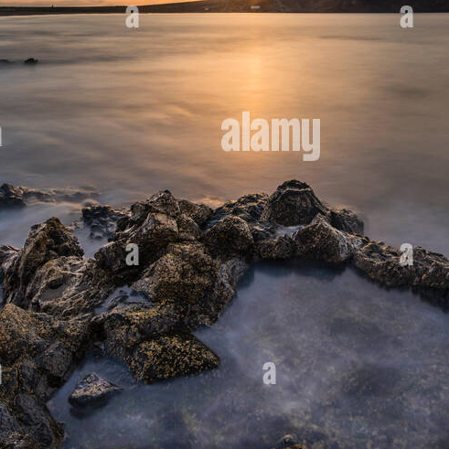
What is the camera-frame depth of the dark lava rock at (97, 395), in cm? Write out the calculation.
Opposite edges: (71, 408), (107, 380)
Real span across the view ≈ 33.4 cm
Span in the image = √((107 − 71)² + (408 − 380)²) = 46 px
Focal length ≈ 470 px
Distance = focal length × real span / span in the image = 470 × 33.4 / 46 = 341.3 cm
